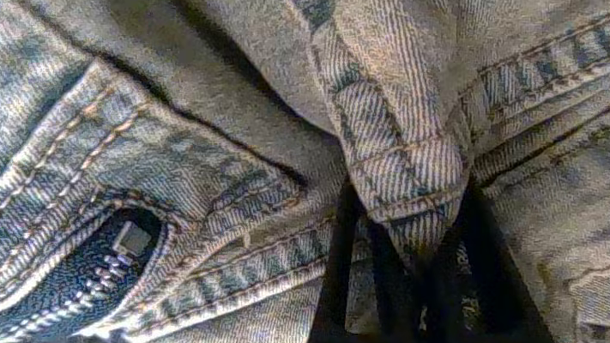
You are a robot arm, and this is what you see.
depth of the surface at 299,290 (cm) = 14
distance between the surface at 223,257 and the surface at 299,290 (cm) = 2
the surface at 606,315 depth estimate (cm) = 15
